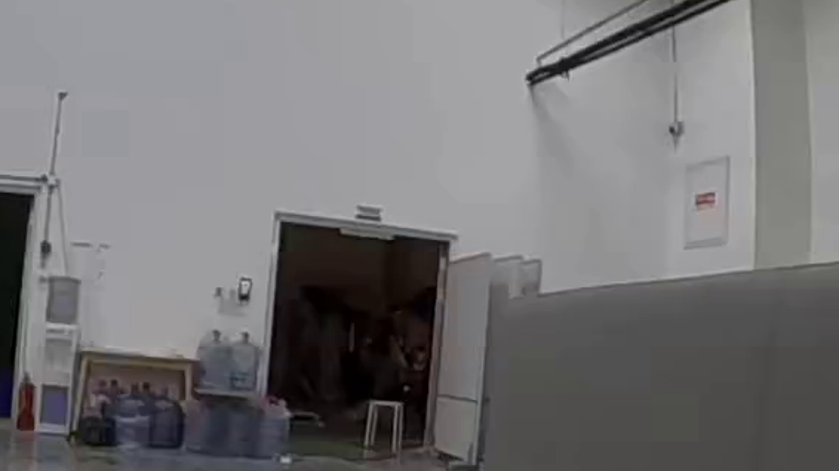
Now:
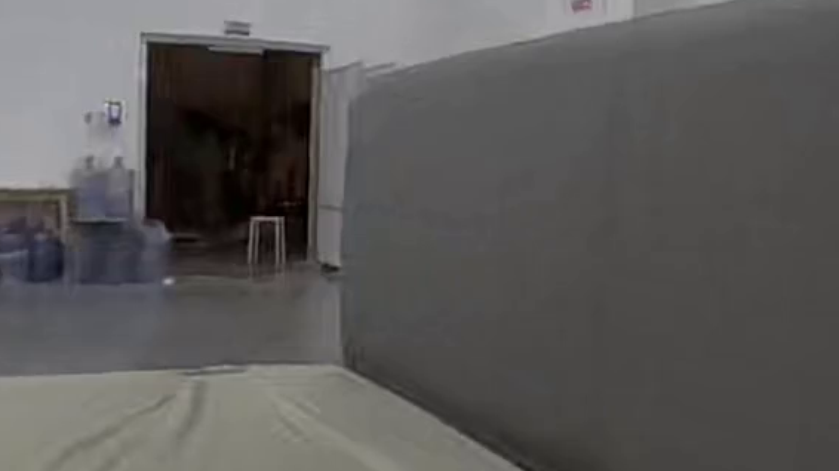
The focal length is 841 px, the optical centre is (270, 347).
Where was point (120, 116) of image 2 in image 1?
[250, 292]
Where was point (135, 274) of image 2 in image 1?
[254, 449]
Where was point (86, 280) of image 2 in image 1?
[205, 451]
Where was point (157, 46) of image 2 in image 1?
[291, 226]
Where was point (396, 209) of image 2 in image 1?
[544, 430]
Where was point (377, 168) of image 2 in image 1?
[527, 387]
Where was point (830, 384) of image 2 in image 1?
out of view
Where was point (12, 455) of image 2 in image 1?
out of view
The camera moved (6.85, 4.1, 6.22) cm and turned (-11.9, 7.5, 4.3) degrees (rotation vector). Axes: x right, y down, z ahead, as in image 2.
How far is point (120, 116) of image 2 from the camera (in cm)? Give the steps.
In image 1: (250, 292)
Lens distortion: small
With the camera's turn undone = (250, 292) rotated by (11.9, -7.5, -4.3) degrees = (125, 116)
Disparity in x = 125 - 120 = 5 px, too small to triangulate
Depth ≈ 697.2 cm
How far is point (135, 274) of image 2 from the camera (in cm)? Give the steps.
In image 1: (254, 449)
Lens distortion: small
With the camera's turn undone = (254, 449) rotated by (11.9, -7.5, -4.3) degrees = (144, 279)
Disparity in x = 144 - 135 = 9 px, too small to triangulate
Depth ≈ 647.7 cm
